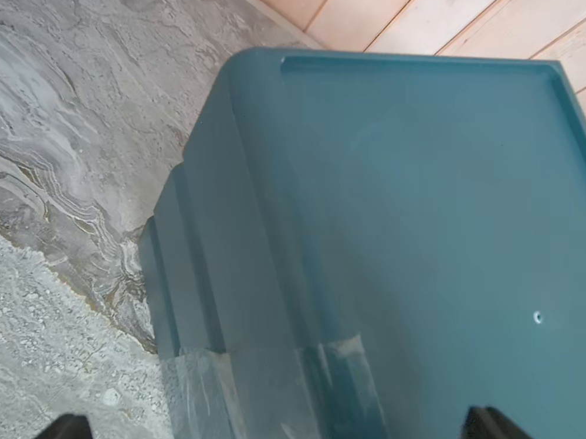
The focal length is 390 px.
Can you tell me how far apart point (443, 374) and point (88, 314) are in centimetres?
24.3

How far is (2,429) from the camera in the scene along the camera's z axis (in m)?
0.23

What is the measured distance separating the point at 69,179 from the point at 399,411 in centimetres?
27.9

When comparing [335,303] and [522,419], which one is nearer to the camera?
[335,303]

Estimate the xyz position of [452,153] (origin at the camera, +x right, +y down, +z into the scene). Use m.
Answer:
(0.057, -0.022, 0.145)

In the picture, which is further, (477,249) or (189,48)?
(189,48)

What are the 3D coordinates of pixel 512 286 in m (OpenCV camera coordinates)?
(0.076, 0.022, 0.141)

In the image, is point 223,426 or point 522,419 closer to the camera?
point 522,419

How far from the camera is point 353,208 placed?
11.4cm

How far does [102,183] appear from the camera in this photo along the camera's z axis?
29.8 cm

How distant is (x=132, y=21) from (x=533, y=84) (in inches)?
12.78

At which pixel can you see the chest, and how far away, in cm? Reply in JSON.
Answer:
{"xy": [425, 238], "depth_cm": 12.6}

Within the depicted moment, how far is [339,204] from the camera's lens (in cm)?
11.2

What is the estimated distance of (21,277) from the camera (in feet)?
0.85

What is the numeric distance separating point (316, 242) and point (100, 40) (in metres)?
0.32

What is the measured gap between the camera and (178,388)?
23.5 centimetres

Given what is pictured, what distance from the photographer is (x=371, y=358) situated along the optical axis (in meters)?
0.10

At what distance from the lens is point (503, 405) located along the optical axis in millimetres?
123
